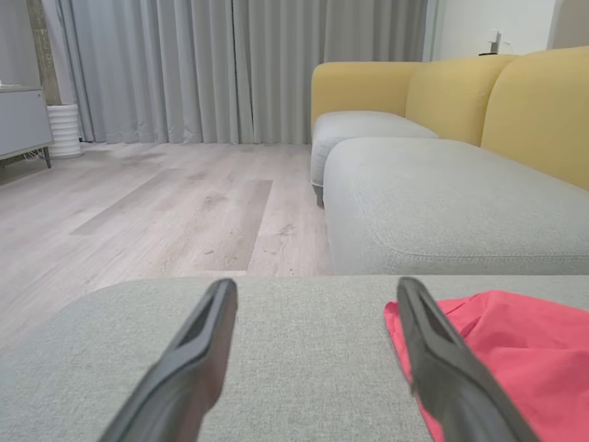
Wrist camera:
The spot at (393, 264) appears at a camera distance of sixty centimetres.
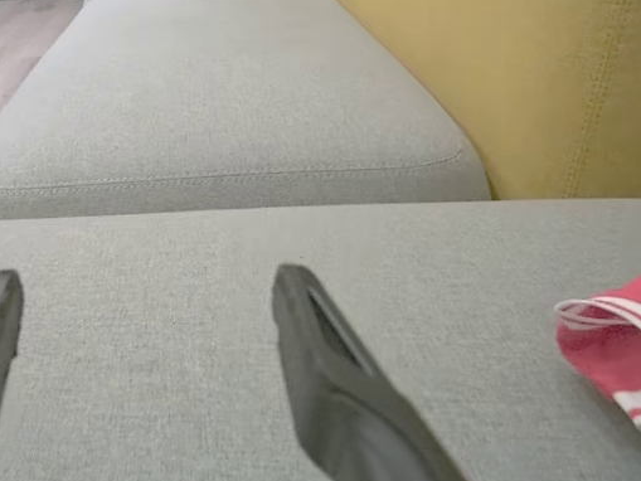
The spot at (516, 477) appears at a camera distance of twenty-seven centimetres.
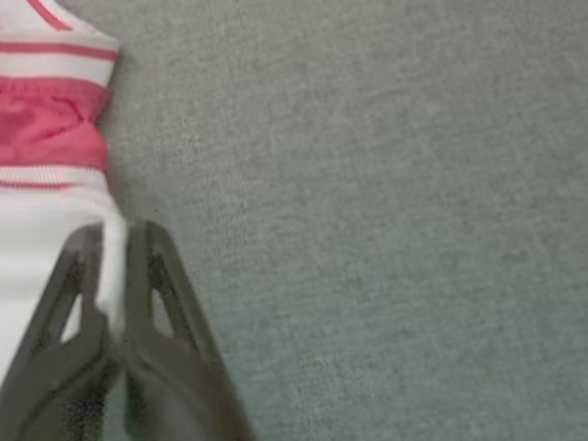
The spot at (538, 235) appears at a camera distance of twenty centimetres.
